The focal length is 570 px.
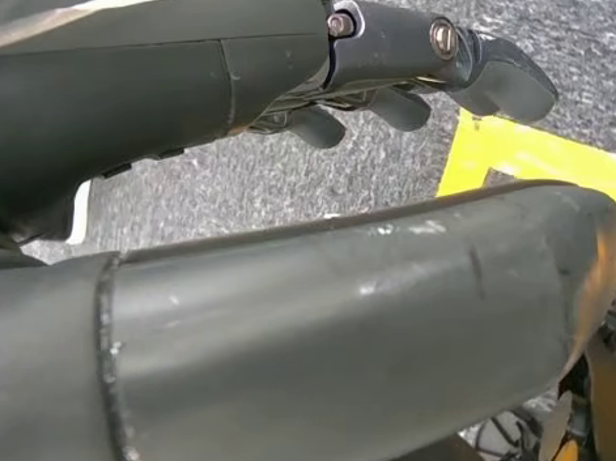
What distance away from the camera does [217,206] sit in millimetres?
1154

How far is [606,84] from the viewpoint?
59.1cm

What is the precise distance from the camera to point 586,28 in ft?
1.983

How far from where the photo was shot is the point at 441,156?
0.779 m
